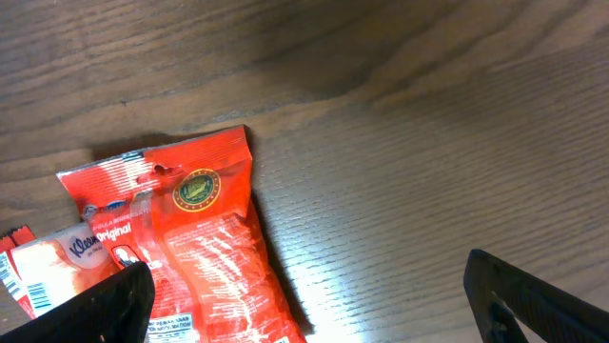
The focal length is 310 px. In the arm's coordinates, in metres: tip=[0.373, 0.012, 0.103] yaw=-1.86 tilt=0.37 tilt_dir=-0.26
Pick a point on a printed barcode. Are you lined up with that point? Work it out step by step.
Printed barcode: pixel (41, 301)
Where the gripper would land: (304, 212)
Gap right in the image ≈ -0.137 m
Gap up in the image ≈ -0.038 m
Image right, in the arm's axes = (cos(yaw), sin(yaw)) = (cos(-1.86), sin(-1.86)) = (-0.285, -0.958)
Image up, in the arm's axes = (-sin(yaw), cos(yaw)) = (0.958, -0.285)
Move = gap right × image right + gap up × image up = -0.137 × (-0.285, -0.958) + (-0.038) × (0.958, -0.285) = (0.003, 0.142) m
Target = tip + move = (0.373, 0.012) + (0.003, 0.142) = (0.376, 0.154) m
Length of the move = √(0.003² + 0.142²) = 0.142 m
Lined up (within 0.02 m)? 0.142 ≥ 0.02, so no
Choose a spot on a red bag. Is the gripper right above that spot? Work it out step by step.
Red bag: pixel (162, 196)
Where the gripper would land: (304, 212)
Gap right in the image ≈ -0.084 m
Gap up in the image ≈ 0.015 m
Image right, in the arm's axes = (cos(yaw), sin(yaw)) = (cos(-1.86), sin(-1.86)) = (-0.285, -0.958)
Image up, in the arm's axes = (-sin(yaw), cos(yaw)) = (0.958, -0.285)
Move = gap right × image right + gap up × image up = -0.084 × (-0.285, -0.958) + 0.015 × (0.958, -0.285) = (0.038, 0.076) m
Target = tip + move = (0.373, 0.012) + (0.038, 0.076) = (0.411, 0.088) m
Length of the move = √(0.038² + 0.076²) = 0.085 m
Lined up (within 0.02 m)? 0.085 ≥ 0.02, so no
